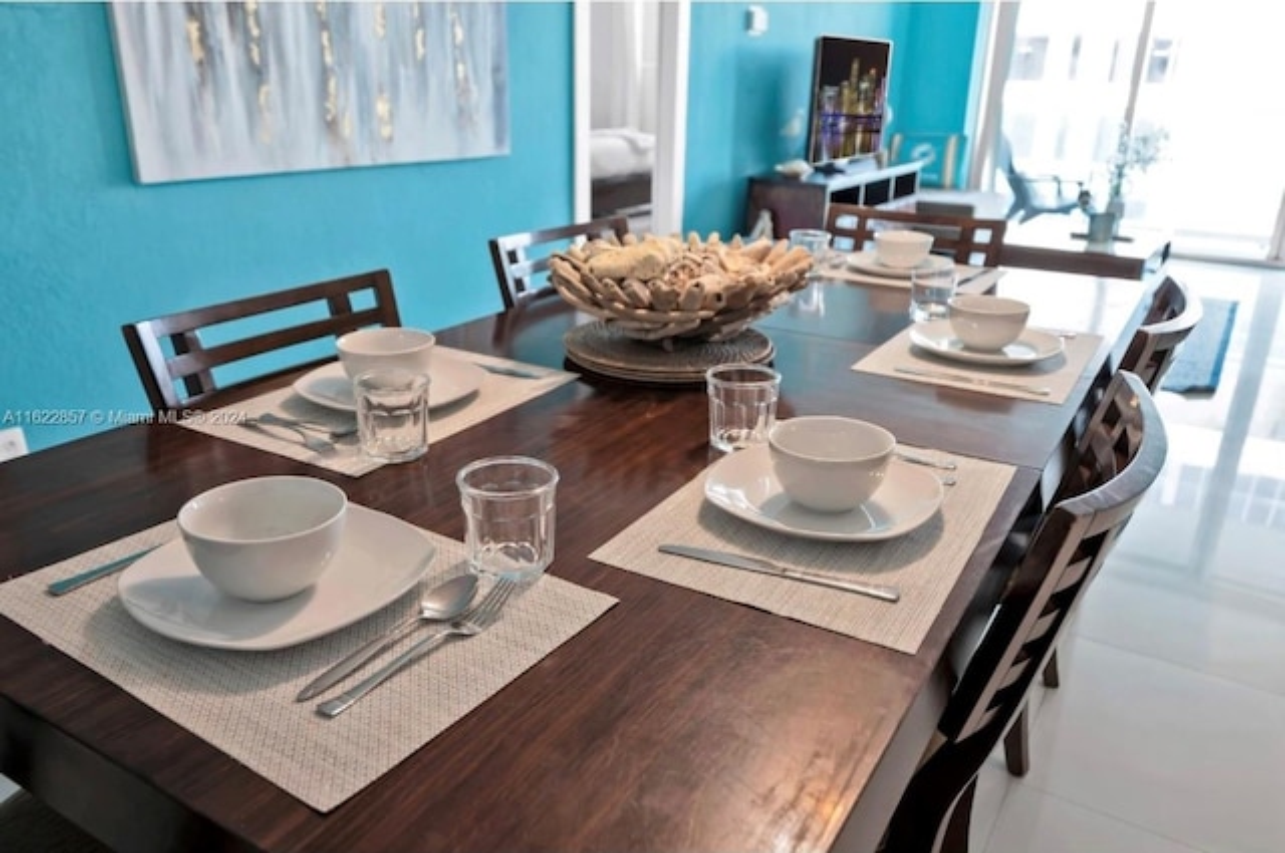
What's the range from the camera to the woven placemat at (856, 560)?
124.2 centimeters
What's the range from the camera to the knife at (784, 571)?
121.3 centimeters
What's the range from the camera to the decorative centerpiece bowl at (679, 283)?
176.4 centimeters
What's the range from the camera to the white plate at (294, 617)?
110.1 centimeters
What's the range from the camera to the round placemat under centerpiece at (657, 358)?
180.1 centimeters
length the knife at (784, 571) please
23.3 centimeters
